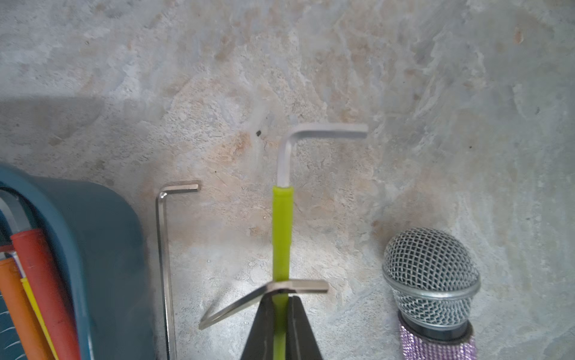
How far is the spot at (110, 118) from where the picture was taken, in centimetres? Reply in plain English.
The camera depth at the spot at (110, 118) is 14.4 centimeters.
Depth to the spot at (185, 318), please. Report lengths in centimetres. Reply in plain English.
From where the picture was taken, the spot at (185, 318) is about 15.4 centimeters away.
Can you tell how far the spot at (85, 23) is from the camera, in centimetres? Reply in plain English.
Seen from the camera, the spot at (85, 23) lies at a depth of 14.0 centimeters.
